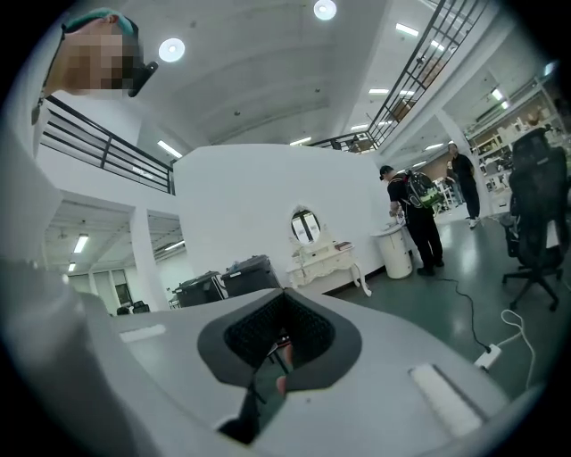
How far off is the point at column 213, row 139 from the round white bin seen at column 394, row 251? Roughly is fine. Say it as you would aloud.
Six hundred thirty-five centimetres

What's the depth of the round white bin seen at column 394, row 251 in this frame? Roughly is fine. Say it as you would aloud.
One hundred fifty-eight centimetres

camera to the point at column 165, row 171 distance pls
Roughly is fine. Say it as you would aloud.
Two hundred sixty-eight centimetres

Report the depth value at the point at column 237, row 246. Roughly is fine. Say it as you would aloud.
Two hundred twenty-one centimetres

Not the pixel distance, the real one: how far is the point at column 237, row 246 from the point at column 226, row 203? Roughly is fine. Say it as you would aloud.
Eighty-one centimetres

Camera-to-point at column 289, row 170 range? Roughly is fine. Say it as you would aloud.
Two hundred twenty-six centimetres

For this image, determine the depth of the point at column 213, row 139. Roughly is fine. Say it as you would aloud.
Four hundred thirty-eight centimetres

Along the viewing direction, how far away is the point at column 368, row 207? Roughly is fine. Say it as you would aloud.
Two hundred thirteen centimetres

